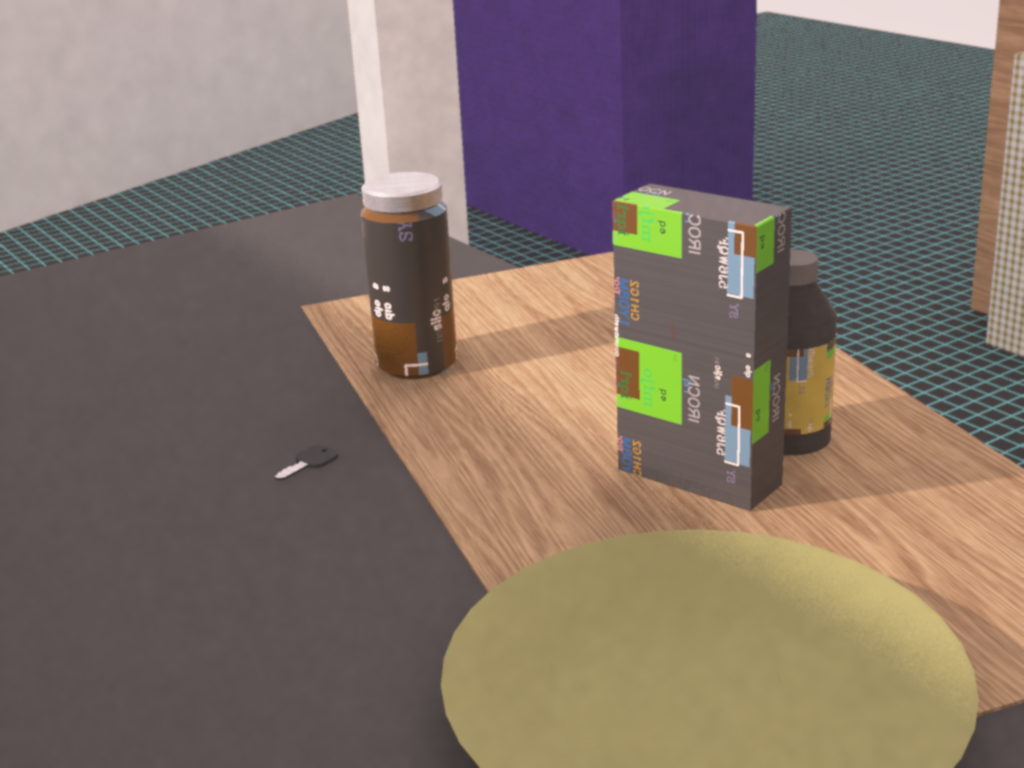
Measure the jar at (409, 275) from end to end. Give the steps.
Real size ≈ 14.9 cm
Edges: (399, 172), (420, 378)
Size in pixels = sqrt((420 - 399)^2 + (378 - 172)^2) = 207 px
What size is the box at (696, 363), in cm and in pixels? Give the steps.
Real size ≈ 18.2 cm
Edges: (692, 492), (702, 193)
Size in pixels = sqrt((702 - 692)^2 + (492 - 193)^2) = 299 px
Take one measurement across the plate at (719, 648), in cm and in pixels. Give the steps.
Real size ≈ 24.4 cm
Edges: (448, 648), (963, 648)
Size in pixels = 963 - 448 = 515 px
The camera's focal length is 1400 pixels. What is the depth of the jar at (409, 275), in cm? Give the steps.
Depth = focal length * real size / size in pixels = 1400 * 14.9 / 207 = 100.8 cm
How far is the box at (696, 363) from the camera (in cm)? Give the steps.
Depth = focal length * real size / size in pixels = 1400 * 18.2 / 299 = 85.2 cm
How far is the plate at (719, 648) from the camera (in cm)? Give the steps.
Depth = focal length * real size / size in pixels = 1400 * 24.4 / 515 = 66.3 cm
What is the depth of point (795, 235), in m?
3.881
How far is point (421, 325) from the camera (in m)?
1.006
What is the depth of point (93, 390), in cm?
104.6
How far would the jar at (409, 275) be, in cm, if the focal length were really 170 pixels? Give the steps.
Depth = focal length * real size / size in pixels = 170 * 14.9 / 207 = 12.2 cm
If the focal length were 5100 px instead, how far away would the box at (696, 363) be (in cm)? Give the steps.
Depth = focal length * real size / size in pixels = 5100 * 18.2 / 299 = 310.4 cm
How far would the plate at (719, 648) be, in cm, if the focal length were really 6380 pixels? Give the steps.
Depth = focal length * real size / size in pixels = 6380 * 24.4 / 515 = 302.3 cm
